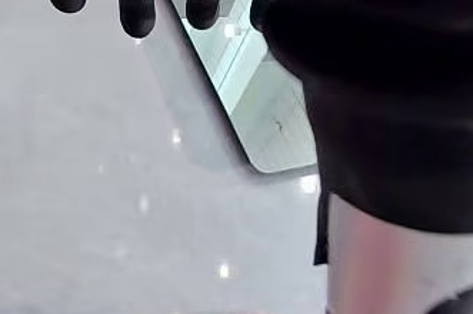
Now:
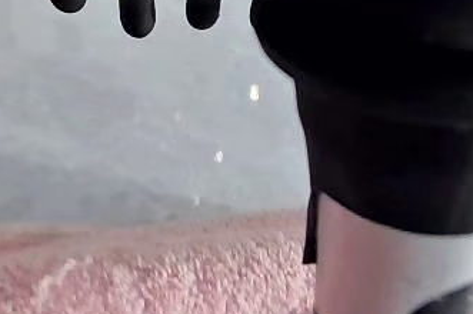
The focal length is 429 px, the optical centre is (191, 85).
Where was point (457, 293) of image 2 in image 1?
on the gripper
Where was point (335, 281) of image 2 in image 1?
on the gripper
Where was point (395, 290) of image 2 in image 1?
on the gripper
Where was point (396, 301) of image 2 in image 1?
on the gripper
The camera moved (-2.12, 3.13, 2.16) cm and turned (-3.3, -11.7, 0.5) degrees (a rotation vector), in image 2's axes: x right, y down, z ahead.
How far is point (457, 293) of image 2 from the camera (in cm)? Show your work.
Match in image 1: it moves with the camera, so can't triangulate
Estimated depth ≈ 6.7 cm
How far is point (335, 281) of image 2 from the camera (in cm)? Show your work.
Match in image 1: it moves with the camera, so can't triangulate
Estimated depth ≈ 7.5 cm
